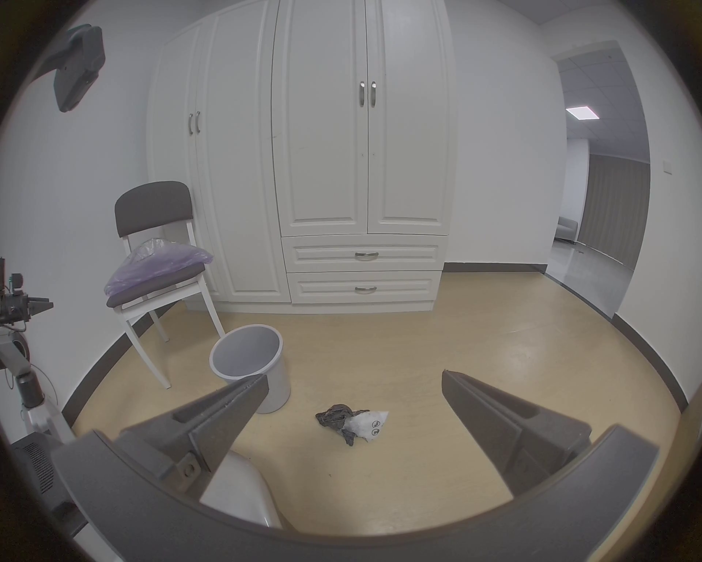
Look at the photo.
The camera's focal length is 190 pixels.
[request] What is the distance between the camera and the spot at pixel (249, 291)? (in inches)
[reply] The depth is 38.2 inches.
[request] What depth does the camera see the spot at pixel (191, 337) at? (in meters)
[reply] The camera is 0.821 meters from the spot at pixel (191, 337).
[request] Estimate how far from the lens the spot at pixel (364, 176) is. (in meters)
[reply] It's roughly 0.727 meters from the lens.
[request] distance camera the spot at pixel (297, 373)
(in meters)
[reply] Maybe 0.695 meters.
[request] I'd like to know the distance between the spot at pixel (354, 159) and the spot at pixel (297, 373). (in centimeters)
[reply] 89.1 centimeters or so.
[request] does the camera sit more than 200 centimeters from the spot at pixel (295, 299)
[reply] No
